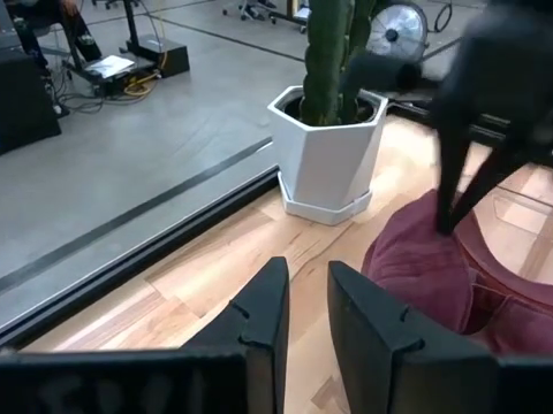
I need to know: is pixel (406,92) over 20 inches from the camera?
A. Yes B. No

B.

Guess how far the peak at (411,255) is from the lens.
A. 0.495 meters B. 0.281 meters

B.

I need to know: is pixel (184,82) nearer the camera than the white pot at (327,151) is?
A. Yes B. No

B.

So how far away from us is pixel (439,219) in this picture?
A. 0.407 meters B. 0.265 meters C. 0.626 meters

B.

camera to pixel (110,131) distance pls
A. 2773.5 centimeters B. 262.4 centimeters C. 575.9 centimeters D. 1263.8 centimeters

B.

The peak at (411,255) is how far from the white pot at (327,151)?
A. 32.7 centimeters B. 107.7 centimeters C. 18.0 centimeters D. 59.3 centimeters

C.

